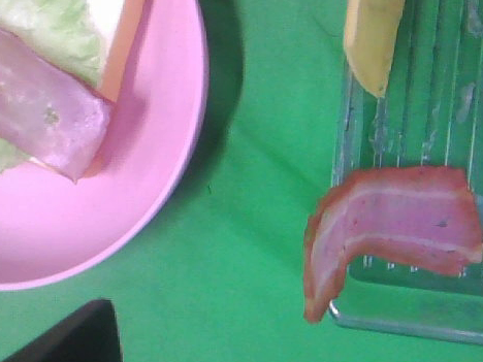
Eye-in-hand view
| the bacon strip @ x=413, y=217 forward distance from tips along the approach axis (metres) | 0.12 |
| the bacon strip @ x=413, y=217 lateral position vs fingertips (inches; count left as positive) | -2 |
